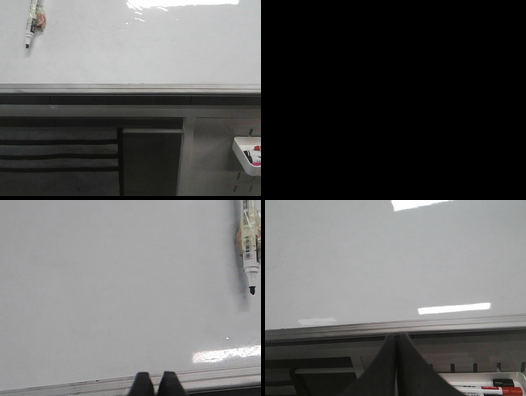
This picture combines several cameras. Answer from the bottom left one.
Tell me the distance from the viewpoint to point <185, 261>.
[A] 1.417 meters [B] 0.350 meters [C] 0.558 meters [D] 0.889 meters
[B]
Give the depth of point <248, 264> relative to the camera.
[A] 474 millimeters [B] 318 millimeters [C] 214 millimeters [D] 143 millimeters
[B]
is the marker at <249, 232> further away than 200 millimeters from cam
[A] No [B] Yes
[B]
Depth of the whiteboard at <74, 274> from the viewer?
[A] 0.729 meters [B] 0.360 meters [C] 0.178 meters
[B]
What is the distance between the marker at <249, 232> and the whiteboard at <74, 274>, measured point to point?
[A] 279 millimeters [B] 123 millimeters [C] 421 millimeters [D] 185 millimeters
[D]
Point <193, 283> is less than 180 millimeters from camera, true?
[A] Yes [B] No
[B]
